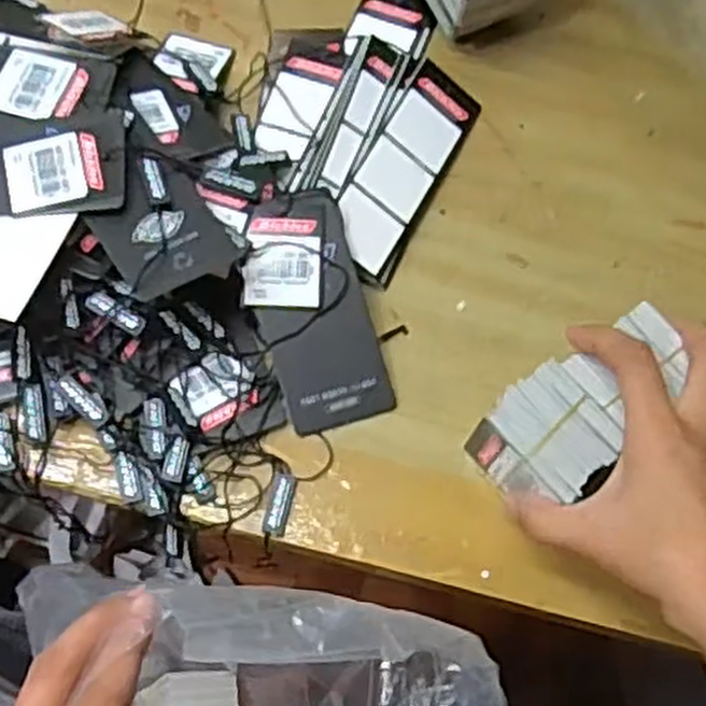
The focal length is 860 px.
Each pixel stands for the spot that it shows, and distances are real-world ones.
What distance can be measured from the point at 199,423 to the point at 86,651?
0.148 m

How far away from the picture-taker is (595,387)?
0.372 m

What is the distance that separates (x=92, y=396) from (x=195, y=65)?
189mm

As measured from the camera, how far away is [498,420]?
36.3 centimetres

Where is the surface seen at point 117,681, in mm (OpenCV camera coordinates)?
(-71, 99, 247)

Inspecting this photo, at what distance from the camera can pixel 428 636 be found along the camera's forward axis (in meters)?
0.281

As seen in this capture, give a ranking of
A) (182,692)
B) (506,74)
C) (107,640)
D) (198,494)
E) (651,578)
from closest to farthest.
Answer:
(107,640)
(651,578)
(198,494)
(182,692)
(506,74)

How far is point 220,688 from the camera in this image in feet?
1.435

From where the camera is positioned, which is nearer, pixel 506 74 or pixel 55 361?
pixel 55 361

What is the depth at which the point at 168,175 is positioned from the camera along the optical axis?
0.403 meters

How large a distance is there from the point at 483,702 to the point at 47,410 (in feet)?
0.756

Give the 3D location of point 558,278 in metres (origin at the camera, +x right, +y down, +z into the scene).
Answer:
(0.102, -0.035, 0.442)

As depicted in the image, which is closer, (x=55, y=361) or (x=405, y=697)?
(x=405, y=697)

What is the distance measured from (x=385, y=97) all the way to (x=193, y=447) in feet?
0.666

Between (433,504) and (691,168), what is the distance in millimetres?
226

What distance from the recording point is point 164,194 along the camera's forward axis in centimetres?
39.7

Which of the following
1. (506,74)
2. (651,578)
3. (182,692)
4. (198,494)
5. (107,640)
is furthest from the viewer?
(506,74)

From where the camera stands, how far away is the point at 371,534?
38.3cm

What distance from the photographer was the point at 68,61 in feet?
1.391

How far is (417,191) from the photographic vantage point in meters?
0.442

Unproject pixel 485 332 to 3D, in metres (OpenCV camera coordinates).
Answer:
(0.064, -0.008, 0.427)

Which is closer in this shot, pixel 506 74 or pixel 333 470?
pixel 333 470

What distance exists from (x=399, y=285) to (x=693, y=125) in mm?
182
